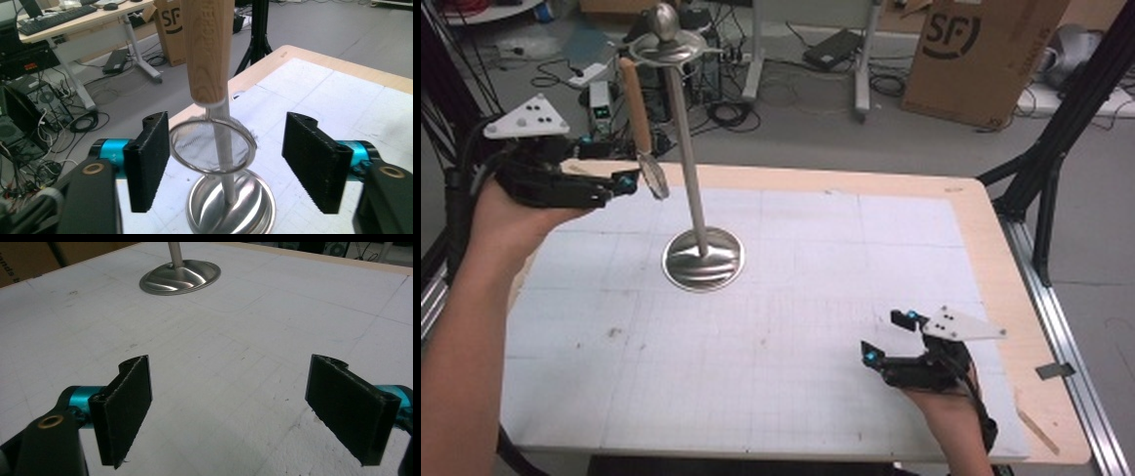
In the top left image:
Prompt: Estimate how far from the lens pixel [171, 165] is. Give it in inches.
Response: About 16.8 inches

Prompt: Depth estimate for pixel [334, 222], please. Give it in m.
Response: About 0.320 metres

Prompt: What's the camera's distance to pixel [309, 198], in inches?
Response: About 13.8 inches

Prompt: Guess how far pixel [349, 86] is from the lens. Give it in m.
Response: About 0.547 metres

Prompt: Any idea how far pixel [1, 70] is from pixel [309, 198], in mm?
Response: About 2644 millimetres

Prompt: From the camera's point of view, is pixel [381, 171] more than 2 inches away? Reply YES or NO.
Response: YES

